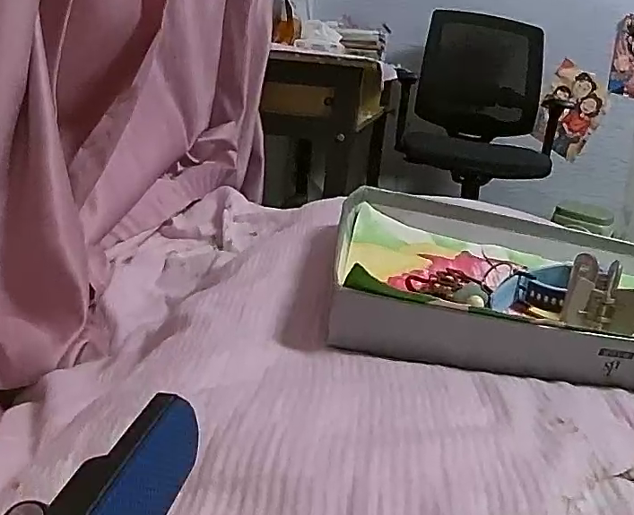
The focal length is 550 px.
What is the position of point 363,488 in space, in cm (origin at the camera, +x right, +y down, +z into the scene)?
(1.4, 8.0, 17.8)

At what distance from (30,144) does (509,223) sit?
1.444 ft

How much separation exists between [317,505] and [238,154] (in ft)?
3.23

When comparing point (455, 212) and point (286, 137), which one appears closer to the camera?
point (455, 212)

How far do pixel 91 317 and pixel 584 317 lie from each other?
472mm

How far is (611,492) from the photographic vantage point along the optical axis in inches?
6.70

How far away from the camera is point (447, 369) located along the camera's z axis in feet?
0.93

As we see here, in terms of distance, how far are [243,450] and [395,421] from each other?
0.07 meters

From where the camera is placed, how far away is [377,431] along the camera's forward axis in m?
0.22

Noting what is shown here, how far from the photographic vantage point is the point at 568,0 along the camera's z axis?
6.346ft

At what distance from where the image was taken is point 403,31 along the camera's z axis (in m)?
2.11

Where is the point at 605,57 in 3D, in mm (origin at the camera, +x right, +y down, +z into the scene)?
(1179, -848, 1972)

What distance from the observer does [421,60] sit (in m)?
2.13

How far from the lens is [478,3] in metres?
2.02

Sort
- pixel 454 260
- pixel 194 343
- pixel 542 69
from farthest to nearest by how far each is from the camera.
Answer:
pixel 542 69, pixel 454 260, pixel 194 343

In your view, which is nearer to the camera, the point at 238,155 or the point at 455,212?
the point at 455,212

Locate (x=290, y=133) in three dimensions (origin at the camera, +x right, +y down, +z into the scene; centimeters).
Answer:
(-6.1, -25.9, 115.2)

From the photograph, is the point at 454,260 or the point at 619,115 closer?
the point at 454,260

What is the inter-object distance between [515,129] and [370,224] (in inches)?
66.10

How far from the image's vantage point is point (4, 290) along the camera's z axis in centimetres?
40.0

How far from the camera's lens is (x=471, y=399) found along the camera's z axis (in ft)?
0.84

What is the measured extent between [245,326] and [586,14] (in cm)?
224.1

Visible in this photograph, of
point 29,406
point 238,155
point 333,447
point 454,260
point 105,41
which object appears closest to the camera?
point 333,447
